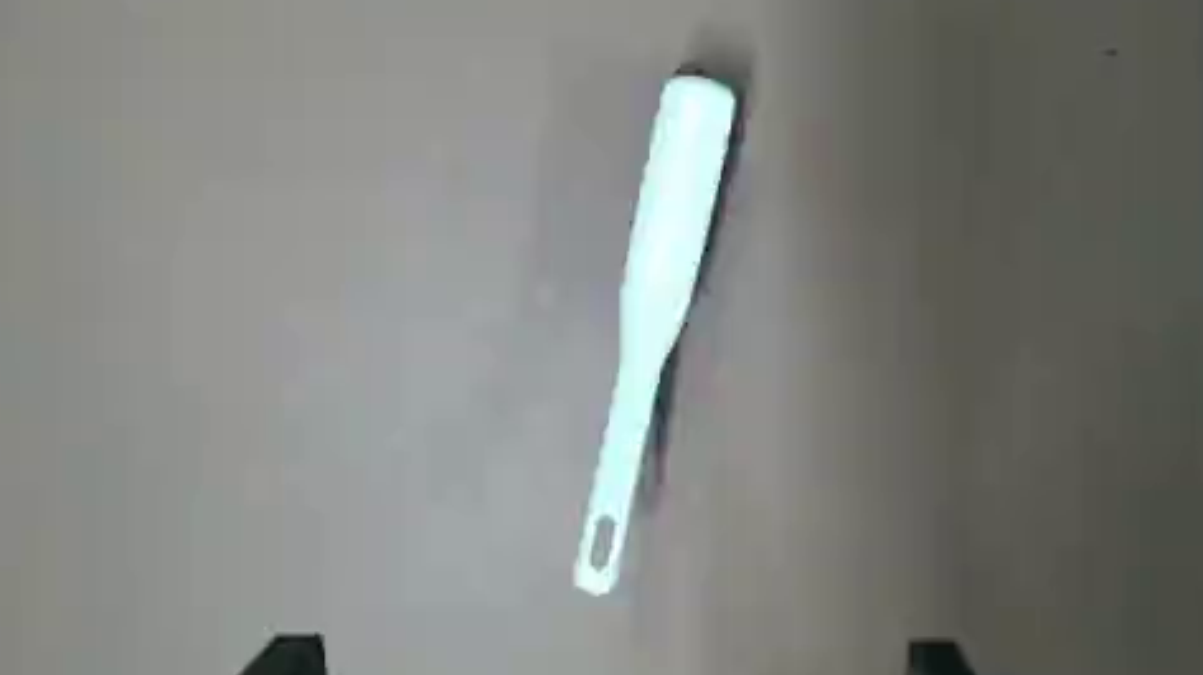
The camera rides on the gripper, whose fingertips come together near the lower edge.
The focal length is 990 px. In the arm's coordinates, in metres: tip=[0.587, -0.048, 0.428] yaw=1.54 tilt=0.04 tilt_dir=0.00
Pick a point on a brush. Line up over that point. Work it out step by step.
Brush: at (653, 308)
Spot straight below the gripper: (670, 309)
Gap right in the picture ≈ -0.009 m
Gap up in the picture ≈ 0.001 m
Picture right, in the arm's axes = (cos(yaw), sin(yaw)) = (cos(1.54), sin(1.54)) = (0.031, 1.000)
Picture up, in the arm's axes = (-sin(yaw), cos(yaw)) = (-1.000, 0.031)
Move = gap right * picture right + gap up * picture up = -0.009 * (0.031, 1.000) + 0.001 * (-1.000, 0.031) = (-0.001, -0.009) m
Target = tip + move = (0.587, -0.048) + (-0.001, -0.009) = (0.586, -0.057) m
Distance to move = sqrt((-0.001)^2 + (-0.009)^2) = 0.009 m
Lined up to begin with (within 0.02 m)? 0.009 < 0.02, so yes
